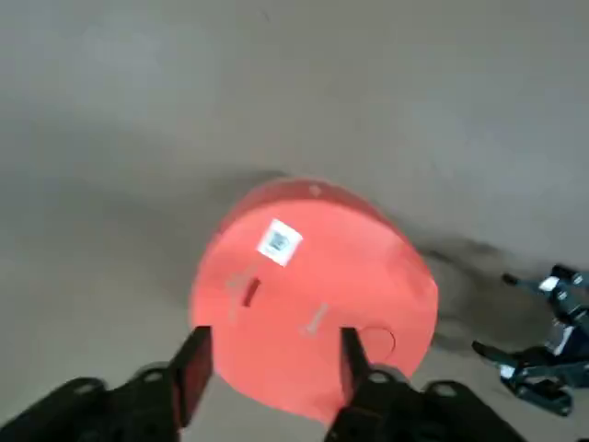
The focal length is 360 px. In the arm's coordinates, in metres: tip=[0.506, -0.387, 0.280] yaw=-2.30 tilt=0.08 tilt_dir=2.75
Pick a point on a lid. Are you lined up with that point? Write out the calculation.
Lid: pixel (304, 286)
Where the gripper would land: (283, 269)
Error right in the picture ≈ 0.014 m
Error up in the picture ≈ -0.013 m
Picture right, in the arm's axes = (cos(yaw), sin(yaw)) = (cos(-2.30), sin(-2.30)) = (-0.666, -0.746)
Picture up, in the arm's axes = (-sin(yaw), cos(yaw)) = (0.746, -0.666)
Move = error right · picture right + error up · picture up = 0.014 · (-0.666, -0.746) + (-0.013) · (0.746, -0.666) = (-0.019, -0.002) m
New position = tip + move = (0.506, -0.387) + (-0.019, -0.002) = (0.487, -0.389) m
Length of the move = √((-0.019)² + (-0.002)²) = 0.019 m
Lined up (within 0.02 m)? 0.019 < 0.02, so yes
